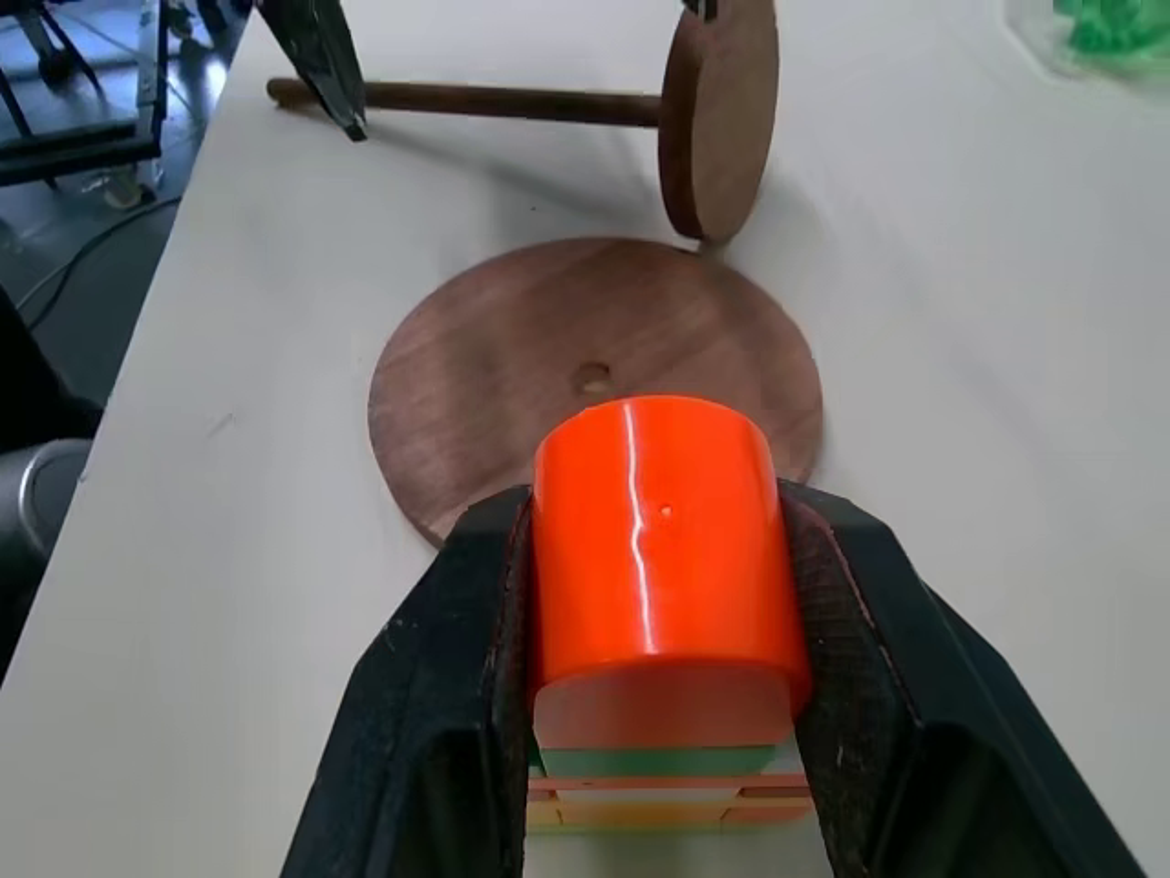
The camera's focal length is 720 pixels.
How far from the camera would you say the rounded orange block at (666,551) is? Answer in a sentence.
The camera is 77mm from the rounded orange block at (666,551).
Looking at the picture, what's the actual width of the rounded orange block at (666,551)? Answer in a sentence.
I'd estimate 29mm.
